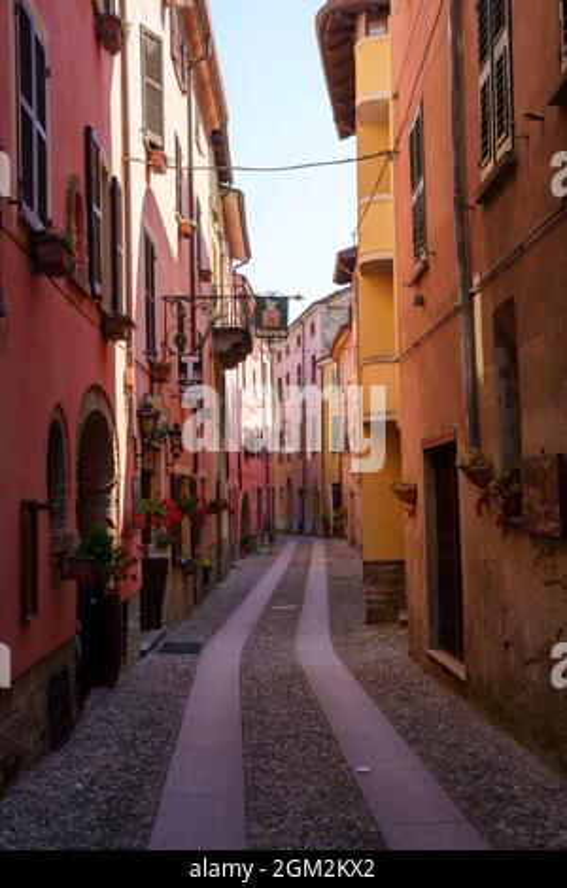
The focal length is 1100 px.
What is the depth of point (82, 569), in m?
8.680
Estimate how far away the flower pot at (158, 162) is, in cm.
1455.1
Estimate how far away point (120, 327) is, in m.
10.852
